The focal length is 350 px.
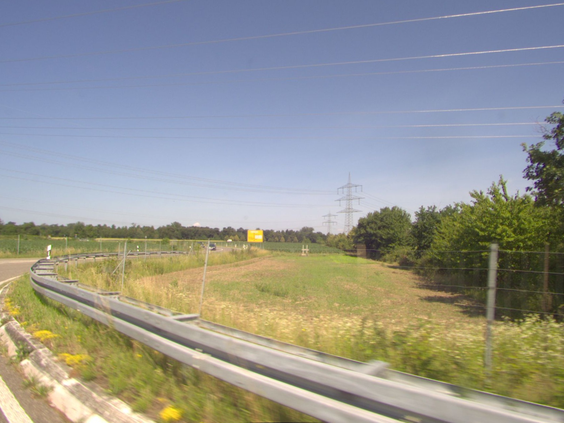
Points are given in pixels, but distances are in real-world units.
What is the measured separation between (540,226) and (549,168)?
19.5ft

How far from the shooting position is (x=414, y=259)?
37.6 meters

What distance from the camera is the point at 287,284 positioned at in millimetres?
20333

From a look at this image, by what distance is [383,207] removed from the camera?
65.8 m

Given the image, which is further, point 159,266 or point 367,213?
point 367,213

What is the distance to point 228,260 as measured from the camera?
4439cm

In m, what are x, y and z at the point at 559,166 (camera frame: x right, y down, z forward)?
(8.87, -1.38, 11.11)

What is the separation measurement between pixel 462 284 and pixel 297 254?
51389 millimetres

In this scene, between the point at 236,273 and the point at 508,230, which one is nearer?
the point at 508,230

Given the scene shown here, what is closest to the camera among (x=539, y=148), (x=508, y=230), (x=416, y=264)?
(x=539, y=148)

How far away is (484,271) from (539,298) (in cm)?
705

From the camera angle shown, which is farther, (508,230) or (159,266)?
(159,266)

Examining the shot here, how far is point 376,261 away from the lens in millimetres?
52059

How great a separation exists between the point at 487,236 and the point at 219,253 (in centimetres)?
3211

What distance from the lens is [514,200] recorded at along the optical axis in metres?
18.5

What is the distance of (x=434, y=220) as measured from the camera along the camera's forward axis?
3765 cm

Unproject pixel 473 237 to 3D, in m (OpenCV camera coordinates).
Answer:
(10.36, 1.37, 18.77)

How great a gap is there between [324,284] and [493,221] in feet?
32.2

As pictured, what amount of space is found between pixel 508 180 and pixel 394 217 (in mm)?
40669

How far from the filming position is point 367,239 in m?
62.4

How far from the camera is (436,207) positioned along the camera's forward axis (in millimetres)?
38946

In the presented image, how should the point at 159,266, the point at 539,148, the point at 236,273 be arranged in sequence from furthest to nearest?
1. the point at 236,273
2. the point at 159,266
3. the point at 539,148

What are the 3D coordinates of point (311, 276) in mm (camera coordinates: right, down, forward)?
(2258, 4784, 26243)
